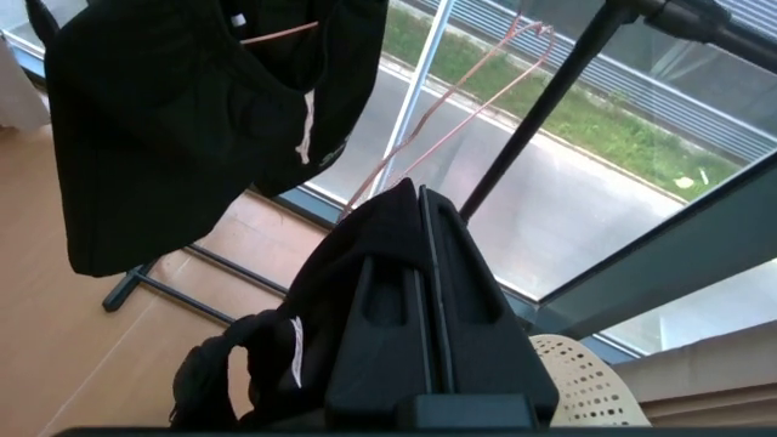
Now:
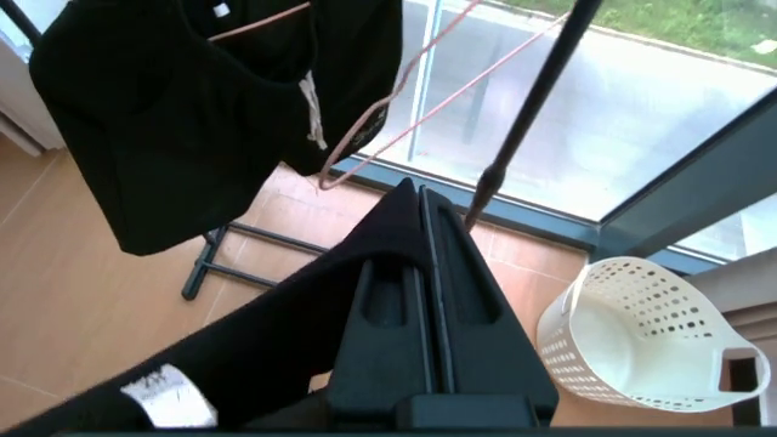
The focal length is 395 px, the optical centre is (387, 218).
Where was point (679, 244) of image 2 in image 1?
[603, 333]
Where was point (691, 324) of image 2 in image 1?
[611, 412]
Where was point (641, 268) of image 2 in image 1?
[572, 350]
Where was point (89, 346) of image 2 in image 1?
out of view
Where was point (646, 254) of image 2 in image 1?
[576, 338]
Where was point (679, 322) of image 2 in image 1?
[600, 408]
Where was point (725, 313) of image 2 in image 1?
[641, 404]
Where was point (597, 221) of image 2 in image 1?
[537, 301]
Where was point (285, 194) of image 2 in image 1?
[241, 221]
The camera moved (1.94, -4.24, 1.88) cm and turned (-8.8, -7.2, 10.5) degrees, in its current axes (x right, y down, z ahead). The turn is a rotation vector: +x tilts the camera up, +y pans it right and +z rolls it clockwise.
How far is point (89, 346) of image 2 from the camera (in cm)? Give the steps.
In image 1: out of view, so can't triangulate
Estimated depth ≈ 119.1 cm
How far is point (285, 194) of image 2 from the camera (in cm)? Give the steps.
In image 1: (241, 221)
Lens distortion: small
With the camera's turn undone = (241, 221) rotated by (8.8, 7.2, -10.5) degrees = (292, 183)
Disparity in y = 183 - 194 = -11 px
Pixels from centre = 183 - 218 = -35 px
Depth = (focal length * move down - pixels from centre * move ahead) / disparity = (395 * (-4.24) - (-35) * 1.88) / (-11) = (-1674.8 - (-65.8)) / (-11) = -1609 / (-11) = 146.3 cm
